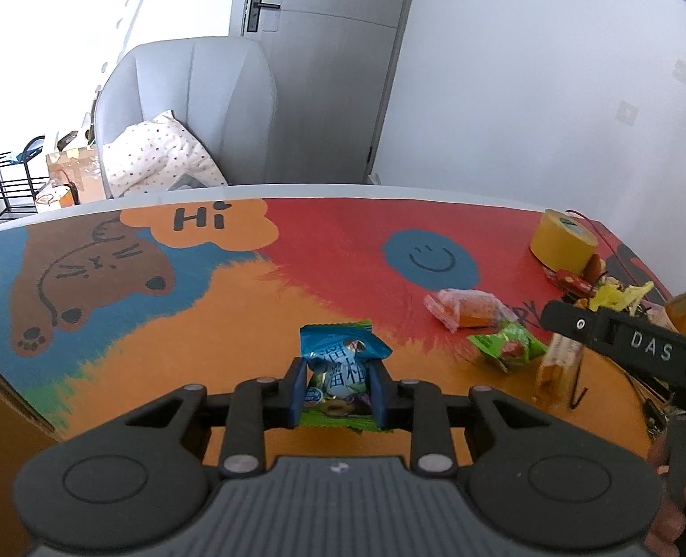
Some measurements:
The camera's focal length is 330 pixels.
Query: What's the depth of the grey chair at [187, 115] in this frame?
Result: I'd estimate 0.722 m.
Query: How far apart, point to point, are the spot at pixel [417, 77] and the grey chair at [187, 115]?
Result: My estimate is 1.117 m.
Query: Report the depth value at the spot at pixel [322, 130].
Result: Looks like 1.721 m.
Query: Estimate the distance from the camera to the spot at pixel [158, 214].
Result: Around 0.290 m.
